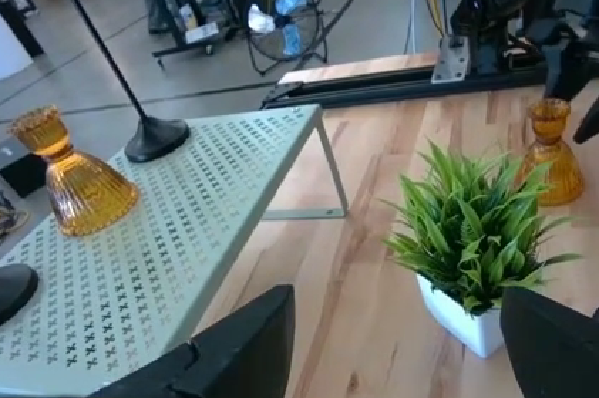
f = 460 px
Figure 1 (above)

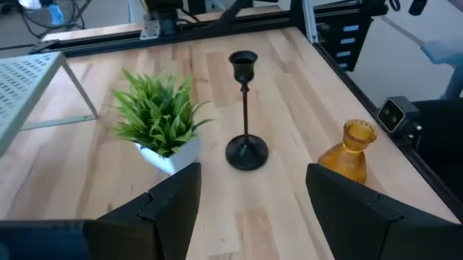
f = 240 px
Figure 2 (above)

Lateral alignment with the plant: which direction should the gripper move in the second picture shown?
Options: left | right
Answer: left
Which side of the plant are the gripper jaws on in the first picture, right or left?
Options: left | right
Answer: left
